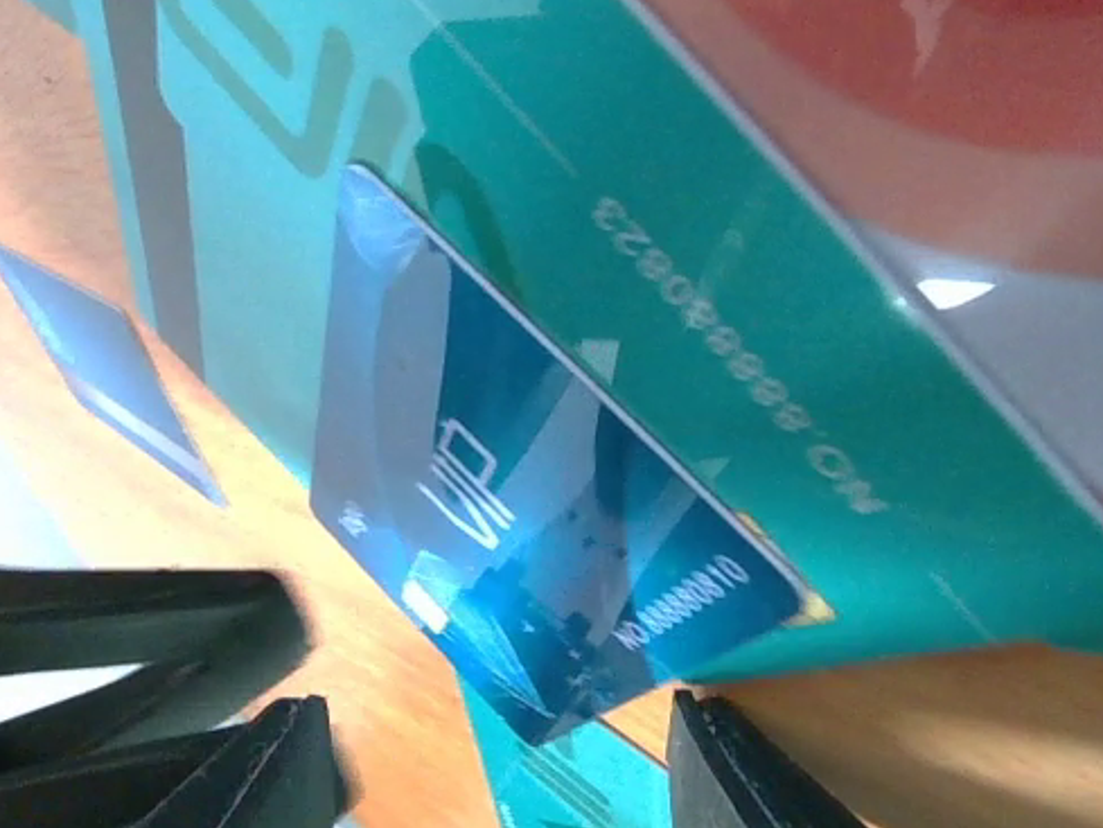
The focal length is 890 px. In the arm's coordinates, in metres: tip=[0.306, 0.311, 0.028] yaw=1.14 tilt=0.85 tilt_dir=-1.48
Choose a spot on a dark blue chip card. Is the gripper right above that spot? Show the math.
Dark blue chip card: at (558, 553)
Where the gripper would land: (596, 649)
Offset right in the picture ~ -0.006 m
Offset up in the picture ~ 0.015 m
Picture right, in the arm's axes = (cos(yaw), sin(yaw)) = (cos(1.14), sin(1.14)) = (0.418, 0.909)
Picture up, in the arm's axes = (-sin(yaw), cos(yaw)) = (-0.909, 0.418)
Move = offset right * picture right + offset up * picture up = -0.006 * (0.418, 0.909) + 0.015 * (-0.909, 0.418) = (-0.016, 0.001) m
New position = tip + move = (0.306, 0.311) + (-0.016, 0.001) = (0.290, 0.312) m
Distance to move = sqrt((-0.016)**2 + 0.001**2) = 0.016 m
Lined up (within 0.02 m)? 0.016 < 0.02, so yes
